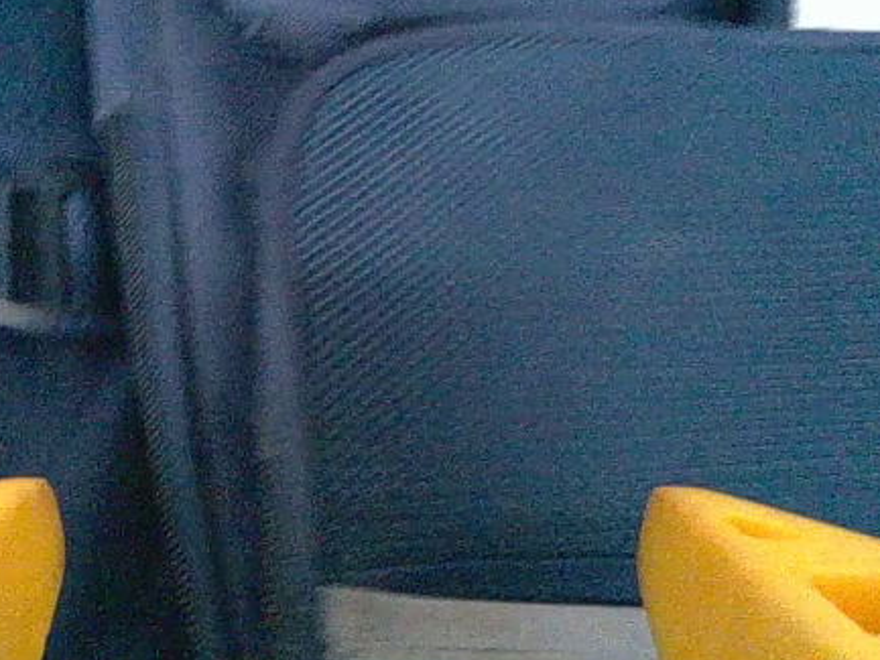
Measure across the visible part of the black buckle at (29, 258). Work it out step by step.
True size ≈ 3.5 cm
Opposite edges: (29, 171), (29, 334)
Apparent size = 334 - 171 = 163 px
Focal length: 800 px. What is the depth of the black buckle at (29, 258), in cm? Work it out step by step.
Distance = focal length × true size / apparent size = 800 × 3.5 / 163 = 17.2 cm
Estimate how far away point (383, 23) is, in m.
0.169
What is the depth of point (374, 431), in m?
0.128
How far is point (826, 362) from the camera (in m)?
0.142
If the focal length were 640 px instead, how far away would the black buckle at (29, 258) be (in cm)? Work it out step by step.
Distance = focal length × true size / apparent size = 640 × 3.5 / 163 = 13.7 cm
